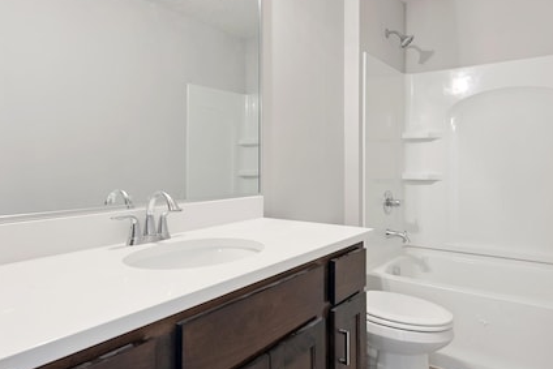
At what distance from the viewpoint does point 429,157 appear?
306 cm

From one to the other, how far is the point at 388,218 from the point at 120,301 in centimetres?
233

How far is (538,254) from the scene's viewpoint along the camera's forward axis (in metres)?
2.68

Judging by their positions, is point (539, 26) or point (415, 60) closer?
point (539, 26)

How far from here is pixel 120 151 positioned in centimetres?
128

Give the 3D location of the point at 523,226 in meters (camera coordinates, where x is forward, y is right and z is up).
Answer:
(2.74, 1.68, -0.28)

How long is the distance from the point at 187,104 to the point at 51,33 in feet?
1.69

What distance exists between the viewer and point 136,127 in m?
1.33

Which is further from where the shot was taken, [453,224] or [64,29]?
[453,224]

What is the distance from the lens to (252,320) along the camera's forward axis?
0.96m

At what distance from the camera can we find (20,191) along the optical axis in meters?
1.05

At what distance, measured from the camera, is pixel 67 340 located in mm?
606

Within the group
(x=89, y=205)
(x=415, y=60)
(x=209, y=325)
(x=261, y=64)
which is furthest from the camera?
(x=415, y=60)

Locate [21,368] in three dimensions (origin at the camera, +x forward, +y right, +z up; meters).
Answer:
(0.56, -0.34, -0.24)

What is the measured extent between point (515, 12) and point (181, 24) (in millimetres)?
2434

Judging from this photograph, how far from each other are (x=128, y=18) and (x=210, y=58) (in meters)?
0.37

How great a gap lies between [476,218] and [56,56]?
109 inches

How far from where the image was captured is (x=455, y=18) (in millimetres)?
2914

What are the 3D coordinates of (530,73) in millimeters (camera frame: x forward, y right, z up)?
(2605, 1691, 741)

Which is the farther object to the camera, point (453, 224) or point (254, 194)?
point (453, 224)

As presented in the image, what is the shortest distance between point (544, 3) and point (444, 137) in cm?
109

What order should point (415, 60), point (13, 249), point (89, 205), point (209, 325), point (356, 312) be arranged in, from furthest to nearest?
point (415, 60)
point (356, 312)
point (89, 205)
point (13, 249)
point (209, 325)

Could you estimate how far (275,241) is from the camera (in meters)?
1.30
